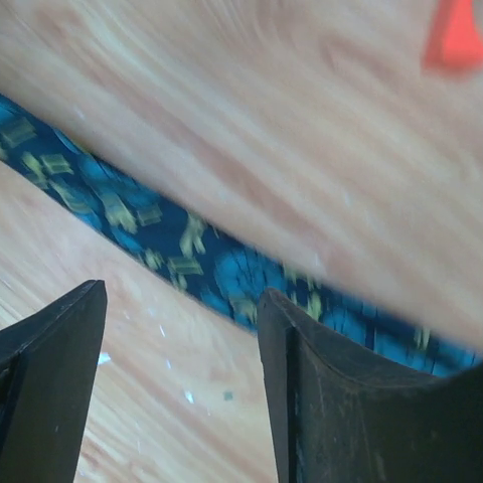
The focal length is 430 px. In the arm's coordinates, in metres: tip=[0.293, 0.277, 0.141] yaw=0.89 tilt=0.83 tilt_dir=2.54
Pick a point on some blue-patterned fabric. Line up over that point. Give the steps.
Blue-patterned fabric: at (213, 267)
Where the gripper would land: (203, 259)
Offset right in the picture ~ 0.006 m
Offset up in the picture ~ -0.004 m
Picture right, in the arm's axes = (cos(yaw), sin(yaw)) = (cos(0.89), sin(0.89)) = (0.629, 0.777)
Picture up, in the arm's axes = (-sin(yaw), cos(yaw)) = (-0.777, 0.629)
Move = offset right * picture right + offset up * picture up = 0.006 * (0.629, 0.777) + (-0.004) * (-0.777, 0.629) = (0.007, 0.002) m
New position = tip + move = (0.293, 0.277) + (0.007, 0.002) = (0.300, 0.279) m
Length of the move = sqrt(0.007**2 + 0.002**2) = 0.007 m
Lined up to begin with (within 0.02 m)? 0.007 < 0.02, so yes
